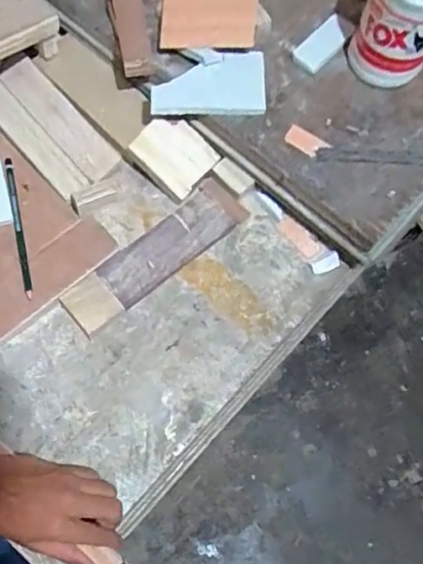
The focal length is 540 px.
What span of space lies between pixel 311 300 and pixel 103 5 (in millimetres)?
388

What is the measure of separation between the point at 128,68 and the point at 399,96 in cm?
28.3

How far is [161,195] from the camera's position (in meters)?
0.62

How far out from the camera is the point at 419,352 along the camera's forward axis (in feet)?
4.62

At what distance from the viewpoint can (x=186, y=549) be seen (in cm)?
117.0

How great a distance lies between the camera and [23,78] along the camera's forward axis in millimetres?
629

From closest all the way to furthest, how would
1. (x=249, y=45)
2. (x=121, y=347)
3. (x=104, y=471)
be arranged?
1. (x=104, y=471)
2. (x=121, y=347)
3. (x=249, y=45)

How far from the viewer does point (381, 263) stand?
1447mm

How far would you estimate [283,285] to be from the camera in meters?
0.59

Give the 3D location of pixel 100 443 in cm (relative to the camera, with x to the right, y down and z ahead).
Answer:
(-10.9, 15.8, 50.3)

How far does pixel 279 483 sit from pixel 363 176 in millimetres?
909

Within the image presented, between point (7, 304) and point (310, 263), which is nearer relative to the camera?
point (7, 304)

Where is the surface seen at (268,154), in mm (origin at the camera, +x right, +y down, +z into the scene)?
(56, -124, 581)

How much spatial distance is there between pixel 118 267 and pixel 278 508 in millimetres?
914

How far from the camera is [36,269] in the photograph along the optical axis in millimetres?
543

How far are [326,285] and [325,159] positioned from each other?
128 millimetres

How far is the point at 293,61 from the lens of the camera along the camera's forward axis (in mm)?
628

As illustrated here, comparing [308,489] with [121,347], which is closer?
[121,347]

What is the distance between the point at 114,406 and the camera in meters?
0.52

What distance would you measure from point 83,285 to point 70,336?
5.3 cm

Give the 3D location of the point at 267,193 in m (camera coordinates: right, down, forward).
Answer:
(0.058, -0.090, 0.609)

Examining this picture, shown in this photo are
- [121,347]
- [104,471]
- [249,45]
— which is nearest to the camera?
[104,471]

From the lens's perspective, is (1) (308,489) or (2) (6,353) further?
(1) (308,489)
